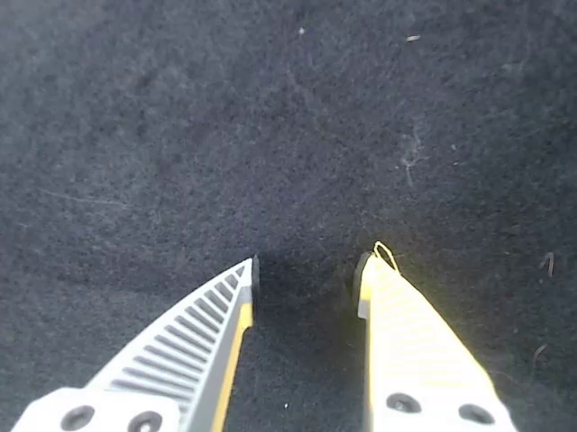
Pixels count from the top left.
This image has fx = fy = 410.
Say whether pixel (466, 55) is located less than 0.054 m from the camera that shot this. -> no
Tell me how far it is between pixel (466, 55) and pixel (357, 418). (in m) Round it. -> 0.11 m
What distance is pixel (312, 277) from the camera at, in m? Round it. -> 0.12 m
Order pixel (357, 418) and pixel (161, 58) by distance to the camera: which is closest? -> pixel (161, 58)
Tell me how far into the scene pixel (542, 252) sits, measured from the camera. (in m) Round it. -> 0.11 m
